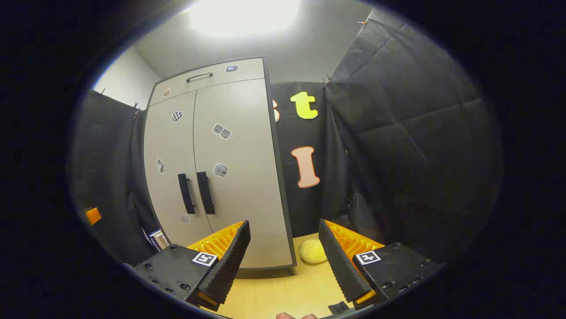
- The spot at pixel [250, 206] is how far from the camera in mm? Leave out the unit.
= 392
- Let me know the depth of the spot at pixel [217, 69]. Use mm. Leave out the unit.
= 374
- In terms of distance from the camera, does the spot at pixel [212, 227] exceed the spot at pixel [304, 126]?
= no
